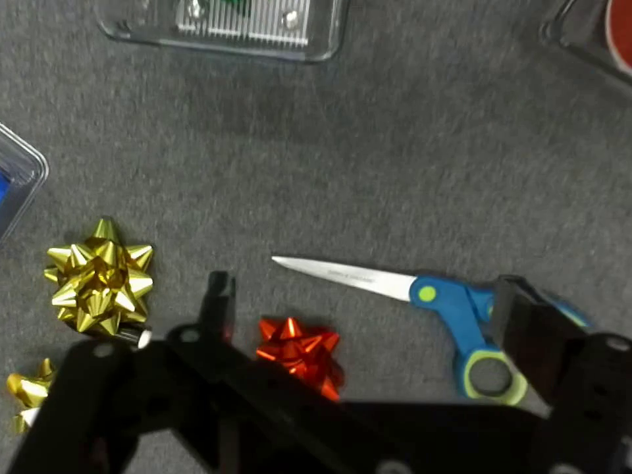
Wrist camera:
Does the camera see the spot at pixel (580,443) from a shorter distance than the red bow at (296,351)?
yes
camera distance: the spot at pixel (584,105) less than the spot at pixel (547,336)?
no
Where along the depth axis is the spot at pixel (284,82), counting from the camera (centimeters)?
27.2 centimeters
